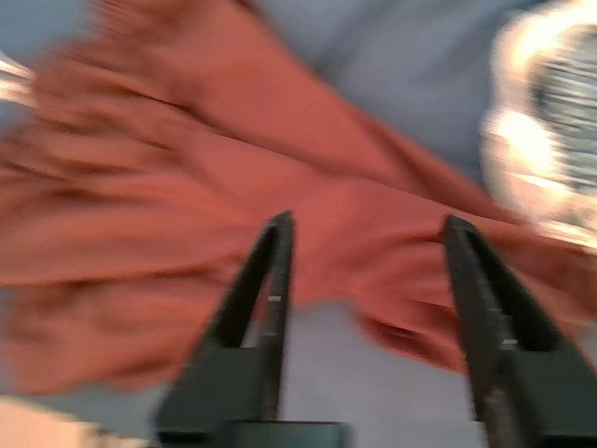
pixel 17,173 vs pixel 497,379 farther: pixel 17,173
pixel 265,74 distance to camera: 27.8 centimetres
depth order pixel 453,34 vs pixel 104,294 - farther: pixel 104,294
